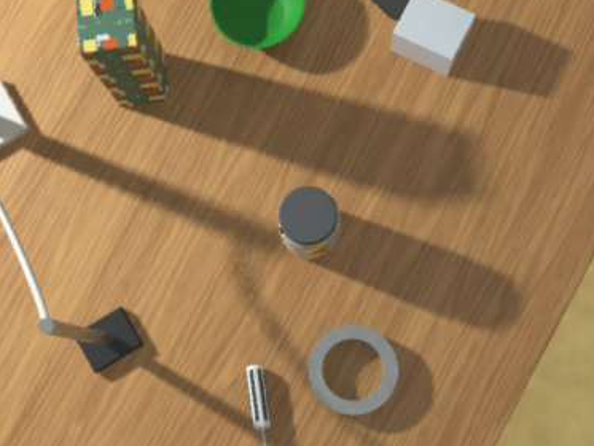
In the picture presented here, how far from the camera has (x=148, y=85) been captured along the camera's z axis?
1200 mm

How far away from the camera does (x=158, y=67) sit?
1.21 metres

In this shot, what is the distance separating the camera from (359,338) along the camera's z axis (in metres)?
1.18

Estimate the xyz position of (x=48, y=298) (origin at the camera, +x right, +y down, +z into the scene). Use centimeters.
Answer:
(-32.4, 9.8, 123.1)

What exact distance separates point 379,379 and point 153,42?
19.83 inches

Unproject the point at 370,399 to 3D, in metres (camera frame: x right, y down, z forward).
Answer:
(0.089, 0.215, 1.167)

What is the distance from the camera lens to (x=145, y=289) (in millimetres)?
1228

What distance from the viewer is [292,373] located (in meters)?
1.20

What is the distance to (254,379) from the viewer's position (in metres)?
1.18

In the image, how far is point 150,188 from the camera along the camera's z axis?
125.0 centimetres

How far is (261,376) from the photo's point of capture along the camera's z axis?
1.18m
